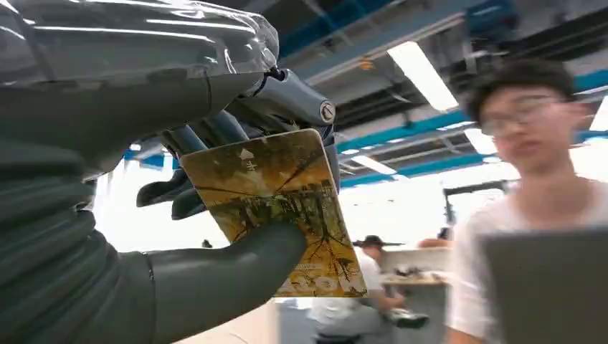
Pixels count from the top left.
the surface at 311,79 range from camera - 276 cm
